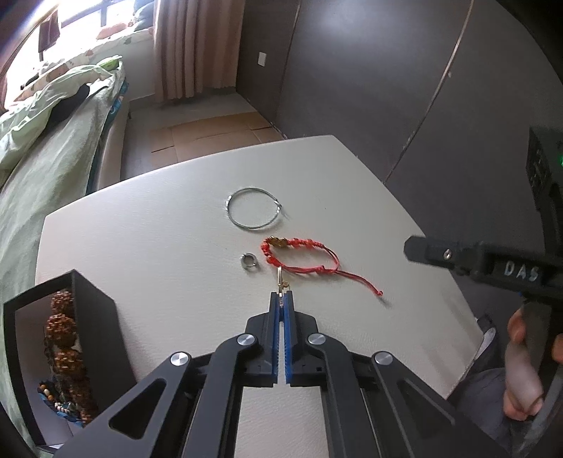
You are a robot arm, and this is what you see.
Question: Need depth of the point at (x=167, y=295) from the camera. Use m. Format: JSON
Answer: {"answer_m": 0.148}

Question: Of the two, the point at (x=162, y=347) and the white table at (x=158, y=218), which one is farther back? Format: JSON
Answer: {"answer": "white table at (x=158, y=218)"}

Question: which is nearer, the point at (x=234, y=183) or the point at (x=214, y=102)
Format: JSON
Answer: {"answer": "point at (x=234, y=183)"}

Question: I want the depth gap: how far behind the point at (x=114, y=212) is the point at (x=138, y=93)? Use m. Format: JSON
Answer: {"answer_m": 0.844}

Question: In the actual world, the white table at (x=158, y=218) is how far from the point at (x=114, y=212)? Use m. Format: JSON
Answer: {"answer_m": 0.059}

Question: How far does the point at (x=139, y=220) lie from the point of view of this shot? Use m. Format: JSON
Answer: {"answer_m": 0.177}

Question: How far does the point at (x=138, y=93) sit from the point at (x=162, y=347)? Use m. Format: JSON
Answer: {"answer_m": 1.734}

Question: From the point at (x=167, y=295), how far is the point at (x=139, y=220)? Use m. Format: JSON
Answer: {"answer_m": 0.085}

